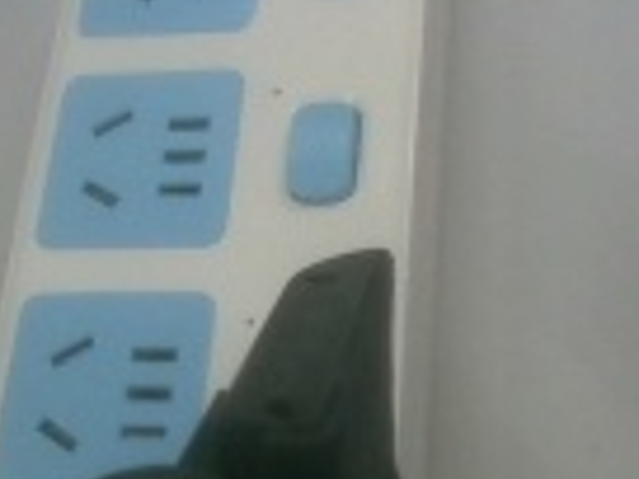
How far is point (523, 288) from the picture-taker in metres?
0.187

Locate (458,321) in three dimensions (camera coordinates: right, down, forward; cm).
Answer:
(2.6, 1.5, 18.8)

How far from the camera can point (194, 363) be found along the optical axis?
0.547 feet

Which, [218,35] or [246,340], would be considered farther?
[218,35]

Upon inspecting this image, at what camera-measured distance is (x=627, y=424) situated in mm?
173

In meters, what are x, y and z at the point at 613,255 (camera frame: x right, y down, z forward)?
(0.055, 0.003, 0.185)

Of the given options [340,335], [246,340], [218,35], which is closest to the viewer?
[340,335]

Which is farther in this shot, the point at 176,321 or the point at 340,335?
the point at 176,321

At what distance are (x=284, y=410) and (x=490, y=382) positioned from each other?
0.360ft

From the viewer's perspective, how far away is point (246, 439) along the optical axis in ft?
0.250

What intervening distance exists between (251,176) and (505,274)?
1.99 inches

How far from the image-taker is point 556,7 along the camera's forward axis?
20.7 cm

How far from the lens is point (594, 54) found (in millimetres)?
201

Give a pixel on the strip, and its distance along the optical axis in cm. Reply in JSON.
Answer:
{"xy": [194, 171], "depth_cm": 18.0}

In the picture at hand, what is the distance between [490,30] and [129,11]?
0.071m

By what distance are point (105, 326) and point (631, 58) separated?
0.368ft

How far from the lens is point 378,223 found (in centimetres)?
16.8

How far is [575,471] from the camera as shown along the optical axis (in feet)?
0.565
